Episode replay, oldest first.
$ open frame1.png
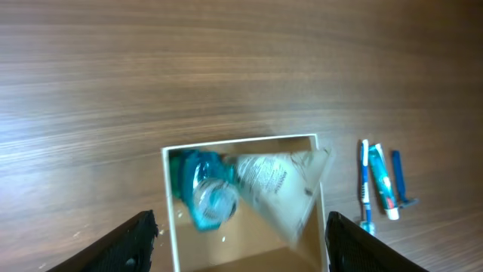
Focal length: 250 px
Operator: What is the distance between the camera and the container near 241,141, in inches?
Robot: 14.5 inches
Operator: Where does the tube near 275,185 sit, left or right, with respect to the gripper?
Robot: right
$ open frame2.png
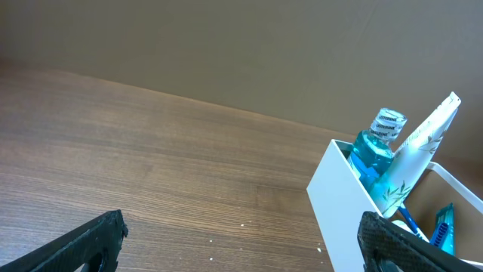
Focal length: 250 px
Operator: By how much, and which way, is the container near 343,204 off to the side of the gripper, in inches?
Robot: right: 5.0 inches
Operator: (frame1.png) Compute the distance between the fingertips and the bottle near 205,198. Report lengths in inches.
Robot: 3.9 inches
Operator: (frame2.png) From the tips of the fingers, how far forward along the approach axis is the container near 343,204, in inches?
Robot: 6.5 inches
